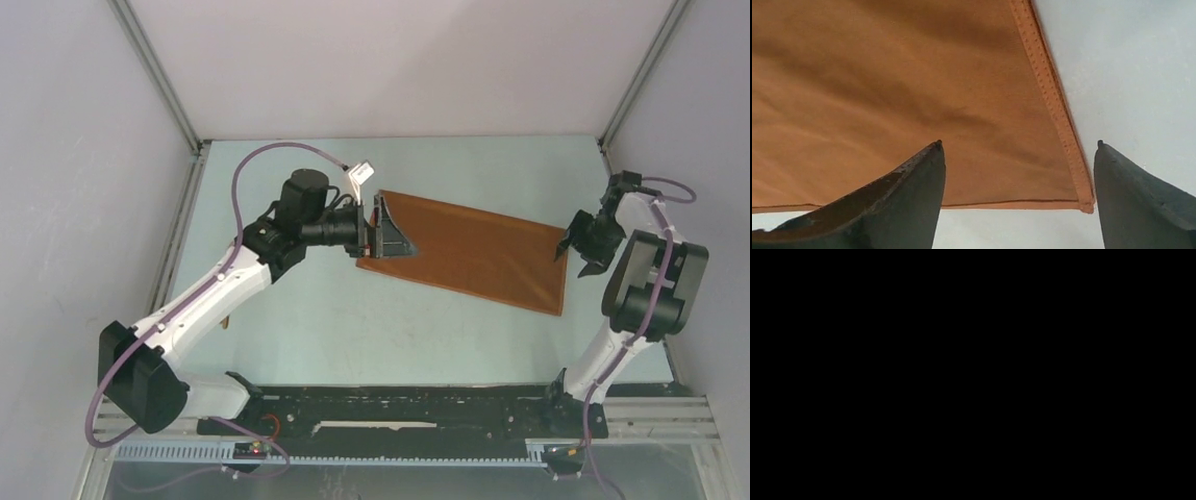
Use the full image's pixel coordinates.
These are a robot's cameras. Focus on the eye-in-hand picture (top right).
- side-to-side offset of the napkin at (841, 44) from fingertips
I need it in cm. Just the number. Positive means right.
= -8.8
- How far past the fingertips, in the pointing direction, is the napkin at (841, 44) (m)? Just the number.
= 0.060
